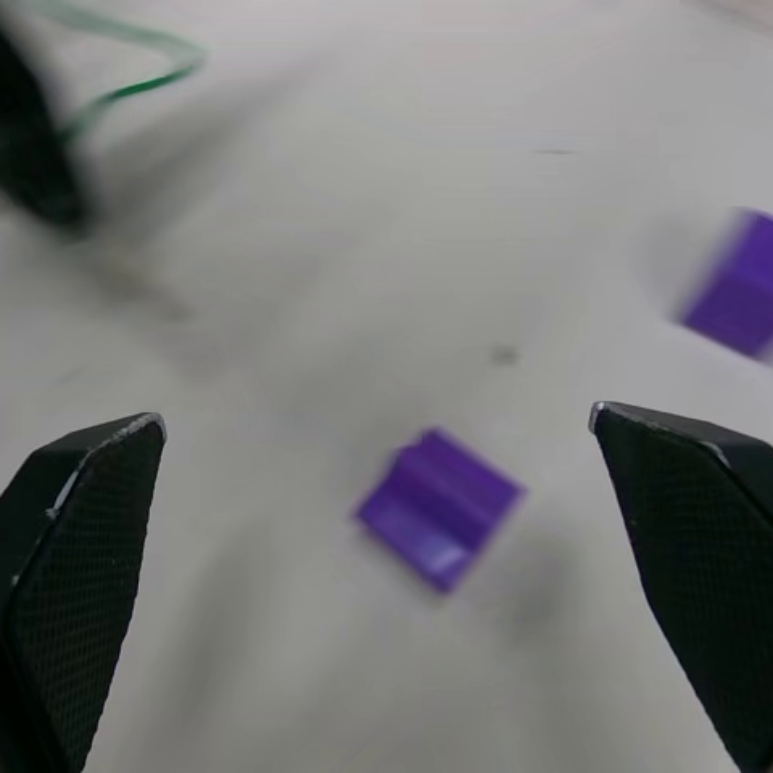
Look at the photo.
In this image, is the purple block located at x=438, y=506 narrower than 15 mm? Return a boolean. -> False
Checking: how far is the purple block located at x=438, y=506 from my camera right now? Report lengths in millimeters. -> 160 mm
